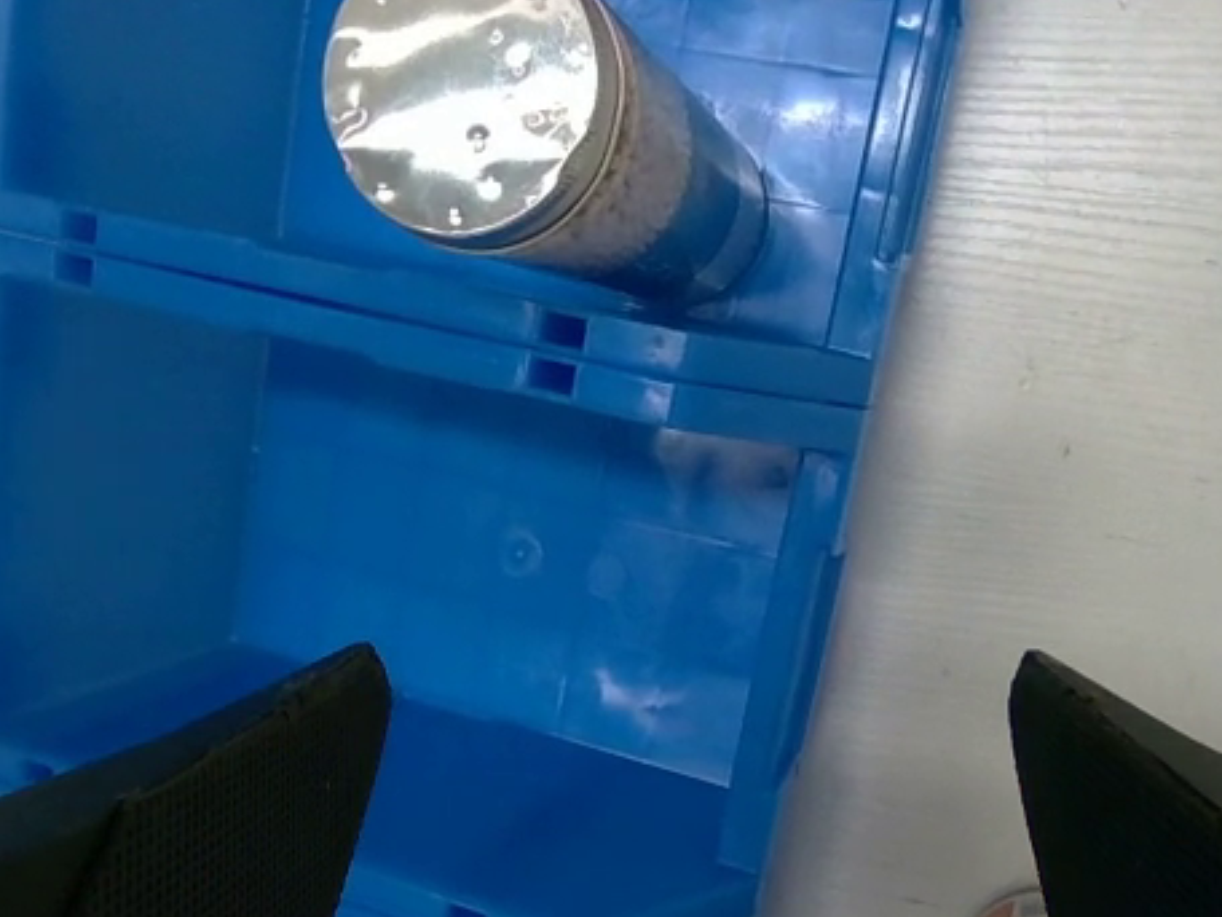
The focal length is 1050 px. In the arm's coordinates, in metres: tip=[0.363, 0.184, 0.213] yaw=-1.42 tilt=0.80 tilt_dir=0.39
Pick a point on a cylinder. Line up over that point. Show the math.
Cylinder: at (505, 116)
Going straight down, the gripper lands at: (871, 536)
Error right in the picture: about -0.050 m
Error up in the picture: about 0.092 m
Picture right, in the arm's axes = (cos(yaw), sin(yaw)) = (cos(-1.42), sin(-1.42)) = (0.150, -0.989)
Picture up, in the arm's axes = (-sin(yaw), cos(yaw)) = (0.989, 0.150)
Move = error right * picture right + error up * picture up = -0.050 * (0.150, -0.989) + 0.092 * (0.989, 0.150) = (0.083, 0.063) m
Goal = tip + move = (0.363, 0.184) + (0.083, 0.063) = (0.446, 0.247) m
Distance to move = sqrt(0.083^2 + 0.063^2) = 0.104 m
Already lined up (within 0.02 m)? 0.104 >= 0.02, so no
